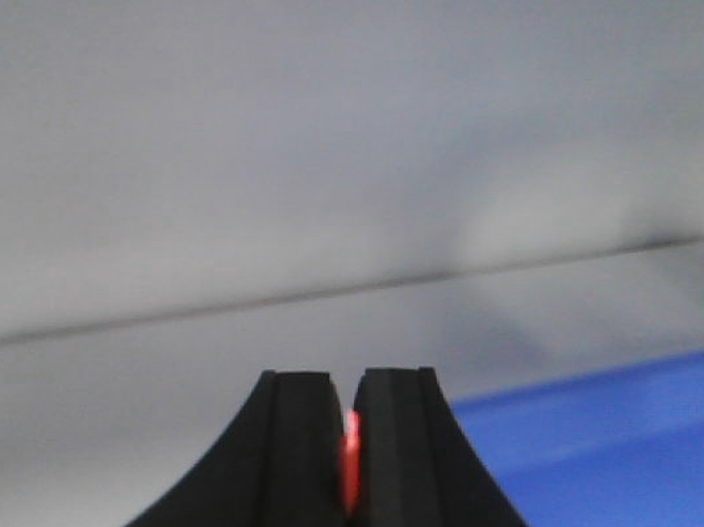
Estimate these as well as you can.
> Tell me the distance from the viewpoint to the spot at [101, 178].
~43.0cm
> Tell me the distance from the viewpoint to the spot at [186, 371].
~42.1cm
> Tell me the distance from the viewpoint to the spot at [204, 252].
~47.5cm
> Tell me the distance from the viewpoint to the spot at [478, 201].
~52.5cm
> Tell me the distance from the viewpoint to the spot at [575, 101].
~51.0cm
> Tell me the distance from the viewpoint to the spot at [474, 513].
~8.0cm
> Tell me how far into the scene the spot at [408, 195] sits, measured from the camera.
~50.3cm
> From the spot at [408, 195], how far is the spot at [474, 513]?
~43.3cm
